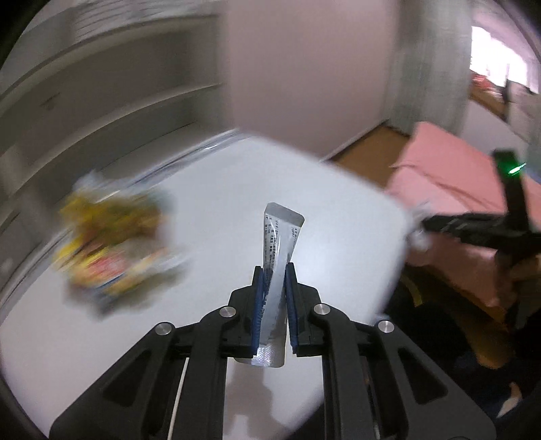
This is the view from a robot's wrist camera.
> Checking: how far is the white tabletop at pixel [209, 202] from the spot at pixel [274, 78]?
Roughly 717 millimeters in a straight line.
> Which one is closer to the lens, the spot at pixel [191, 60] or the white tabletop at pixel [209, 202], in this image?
Going with the white tabletop at pixel [209, 202].
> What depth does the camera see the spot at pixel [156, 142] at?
It's 451 millimeters away.
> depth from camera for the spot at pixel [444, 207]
Roughly 655 millimeters from the viewpoint.
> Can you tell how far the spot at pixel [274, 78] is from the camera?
Depth: 724 millimeters.
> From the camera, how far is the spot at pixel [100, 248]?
It's 183 millimeters away.
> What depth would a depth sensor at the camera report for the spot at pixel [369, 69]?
Roughly 1326 millimeters from the viewpoint.
